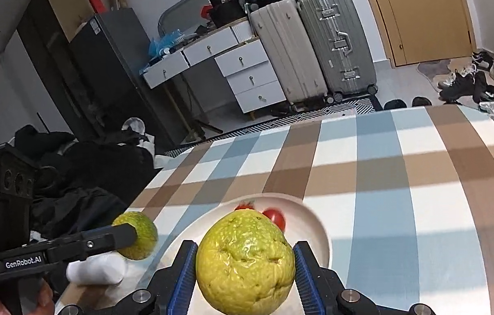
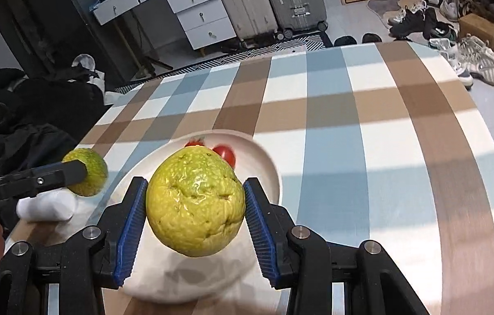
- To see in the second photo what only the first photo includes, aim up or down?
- up
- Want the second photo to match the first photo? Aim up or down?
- up
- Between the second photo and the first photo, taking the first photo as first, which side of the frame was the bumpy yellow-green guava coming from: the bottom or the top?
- the bottom
